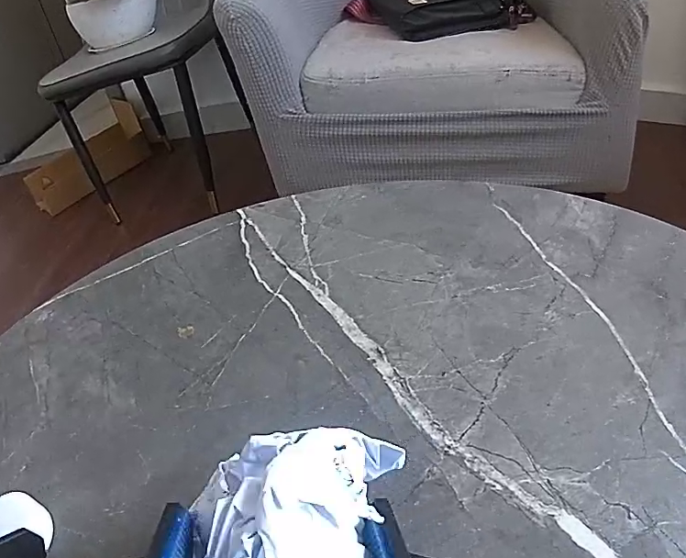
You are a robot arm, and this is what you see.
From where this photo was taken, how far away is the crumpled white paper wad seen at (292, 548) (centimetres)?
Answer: 8.9
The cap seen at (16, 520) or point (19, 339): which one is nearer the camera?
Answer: cap seen at (16, 520)
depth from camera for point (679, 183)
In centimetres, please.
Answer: 116.2
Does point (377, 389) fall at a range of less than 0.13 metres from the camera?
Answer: no
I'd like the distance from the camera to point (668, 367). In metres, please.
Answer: 0.178
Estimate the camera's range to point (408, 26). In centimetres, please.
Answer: 97.4
